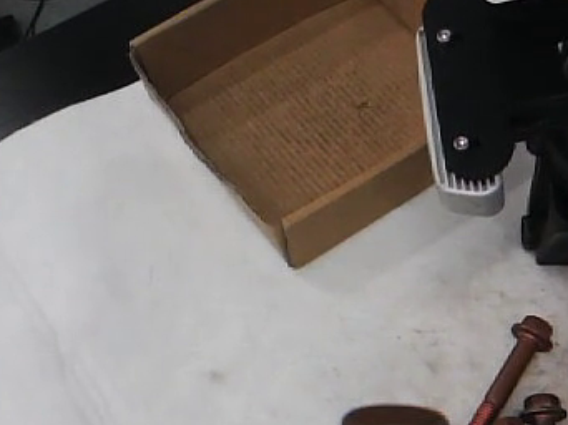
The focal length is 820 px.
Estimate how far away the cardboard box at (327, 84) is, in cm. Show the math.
Physical span ~ 14.8 cm
Edges: (204, 162), (412, 31)
Apparent span = sqrt((412 - 204)**2 + (162 - 31)**2) = 246 px
Distance from the camera = focal length * physical span / apparent span = 820 * 14.8 / 246 = 49.3 cm
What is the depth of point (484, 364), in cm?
38.3
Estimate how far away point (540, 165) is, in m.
0.37
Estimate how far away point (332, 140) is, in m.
0.45
